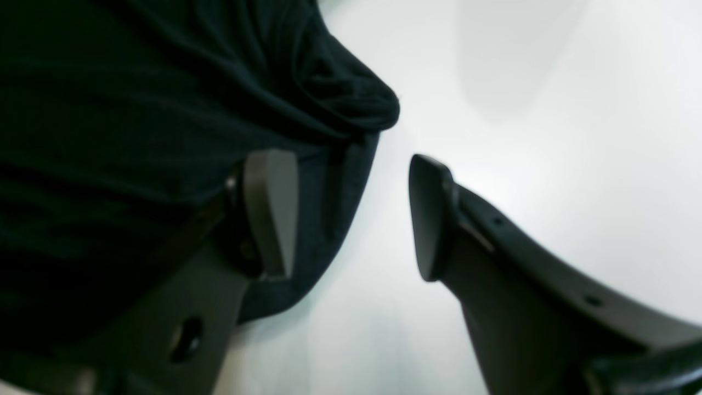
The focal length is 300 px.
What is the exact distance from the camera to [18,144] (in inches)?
6.09

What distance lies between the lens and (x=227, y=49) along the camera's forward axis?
0.612 ft

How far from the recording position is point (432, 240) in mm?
89

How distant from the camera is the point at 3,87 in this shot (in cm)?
15.9

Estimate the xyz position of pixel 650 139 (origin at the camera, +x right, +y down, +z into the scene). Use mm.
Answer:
(269, -53, 267)

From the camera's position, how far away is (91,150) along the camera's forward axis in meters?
0.16

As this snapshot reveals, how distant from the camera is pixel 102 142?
0.16 m

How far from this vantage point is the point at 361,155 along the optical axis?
0.625 feet

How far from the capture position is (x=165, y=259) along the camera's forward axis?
6.6cm

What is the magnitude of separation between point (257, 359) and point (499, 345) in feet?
0.43

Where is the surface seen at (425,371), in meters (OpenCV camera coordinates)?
(0.043, 0.101, 0.175)

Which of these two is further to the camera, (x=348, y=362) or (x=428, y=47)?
(x=428, y=47)

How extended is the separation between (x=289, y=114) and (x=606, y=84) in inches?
11.34

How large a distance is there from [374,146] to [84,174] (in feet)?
0.53

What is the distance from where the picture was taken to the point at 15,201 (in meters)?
0.15

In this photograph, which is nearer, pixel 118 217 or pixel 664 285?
pixel 118 217

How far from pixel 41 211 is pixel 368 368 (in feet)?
0.62

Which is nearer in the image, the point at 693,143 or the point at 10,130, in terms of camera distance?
the point at 10,130

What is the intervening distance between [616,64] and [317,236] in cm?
32.6

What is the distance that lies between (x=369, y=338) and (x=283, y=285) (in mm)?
58

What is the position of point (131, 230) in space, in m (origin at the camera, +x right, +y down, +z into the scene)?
(-0.115, 0.017, 0.156)
